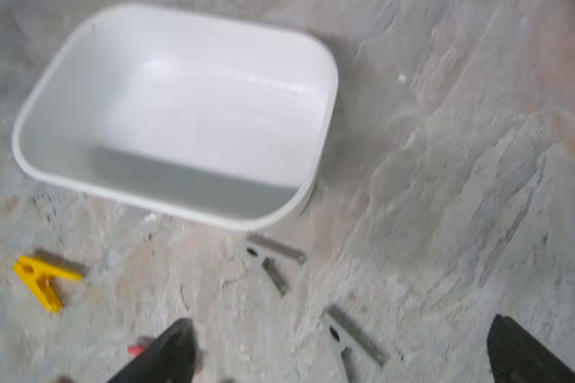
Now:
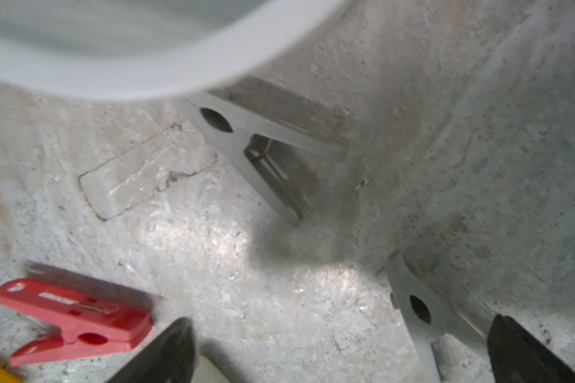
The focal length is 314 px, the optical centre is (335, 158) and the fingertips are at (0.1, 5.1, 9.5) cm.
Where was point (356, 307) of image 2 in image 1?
[307, 347]
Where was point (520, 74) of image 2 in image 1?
[367, 230]
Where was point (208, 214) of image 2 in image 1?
[239, 301]
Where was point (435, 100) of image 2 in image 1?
[337, 242]
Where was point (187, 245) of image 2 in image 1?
[226, 318]
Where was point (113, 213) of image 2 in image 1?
[194, 304]
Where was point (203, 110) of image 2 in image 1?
[247, 248]
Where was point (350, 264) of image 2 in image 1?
[304, 322]
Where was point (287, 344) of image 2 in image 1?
[271, 376]
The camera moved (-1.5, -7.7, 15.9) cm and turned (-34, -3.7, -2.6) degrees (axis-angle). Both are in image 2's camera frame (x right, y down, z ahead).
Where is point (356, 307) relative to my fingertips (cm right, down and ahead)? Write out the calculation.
Same point in image 1: (307, 347)
Lens distortion: small
Corrected for the turn = (307, 347) rotated by (34, 3.7, 2.6) degrees = (327, 141)
Parallax in y = 141 − 307 = -166 px
Pixels from centre = 141 − 158 = -17 px
Depth = (focal length × move down − pixels from centre × move ahead) ÷ parallax = (314 × (-7.7) − (-17) × 15.9) ÷ (-166) = (-2417.8 − (-270.3)) ÷ (-166) = -2147.5 ÷ (-166) = 12.9 cm
Right of the camera ≈ 0.9 cm
Down from the camera ≈ 5.8 cm
From the fingertips = (right, down, depth) − fingertips = (0.9, 5.8, 12.9) − (0.1, 5.1, 9.5) = (0.8, 0.7, 3.4) cm
Would the fingertips close on that exact spot? no
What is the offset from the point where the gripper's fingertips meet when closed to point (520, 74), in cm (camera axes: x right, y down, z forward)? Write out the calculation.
Same point in image 1: (367, 230)
Lens distortion: small
Corrected for the turn = (367, 230) rotated by (34, 3.7, 2.6) degrees = (391, 39)
Parallax in x = 391 − 520 = -129 px
Pixels from centre = 391 − 335 = 56 px
Depth = (focal length × move right − pixels from centre × move ahead) ÷ parallax = (314 × (-1.5) − 56 × 15.9) ÷ (-129) = (-471 − 890.4) ÷ (-129) = -1361.4 ÷ (-129) = 10.6 cm
Right of the camera ≈ 6.3 cm
Down from the camera ≈ -2.6 cm
From the fingertips = (right, down, depth) − fingertips = (6.3, -2.6, 10.6) − (0.1, 5.1, 9.5) = (6.2, -7.7, 1.1) cm
Would the fingertips close on that exact spot? no
